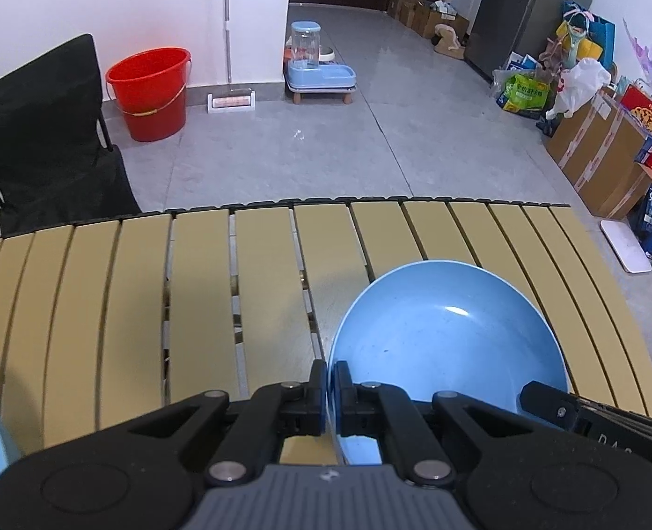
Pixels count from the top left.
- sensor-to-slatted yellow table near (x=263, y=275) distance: 0.3 metres
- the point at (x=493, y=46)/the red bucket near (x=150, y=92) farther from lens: The point at (x=493, y=46)
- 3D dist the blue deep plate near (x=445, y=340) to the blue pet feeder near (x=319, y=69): 1.5 metres
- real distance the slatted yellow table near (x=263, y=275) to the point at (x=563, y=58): 2.3 metres
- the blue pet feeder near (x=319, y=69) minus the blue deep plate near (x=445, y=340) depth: 1.2 metres
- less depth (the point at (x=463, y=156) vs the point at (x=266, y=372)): The point at (x=266, y=372)
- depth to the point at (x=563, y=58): 1.5 metres
